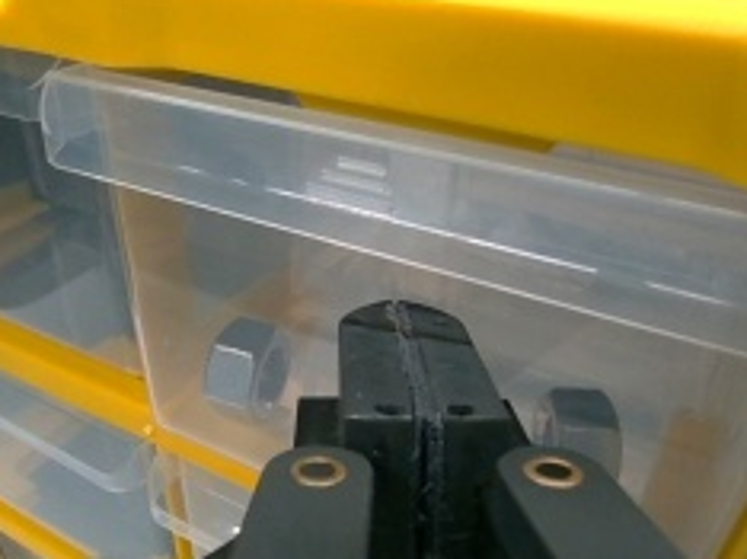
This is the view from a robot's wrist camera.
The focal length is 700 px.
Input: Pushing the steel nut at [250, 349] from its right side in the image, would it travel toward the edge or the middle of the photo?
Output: the edge
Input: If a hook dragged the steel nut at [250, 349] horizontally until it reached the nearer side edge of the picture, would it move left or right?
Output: left
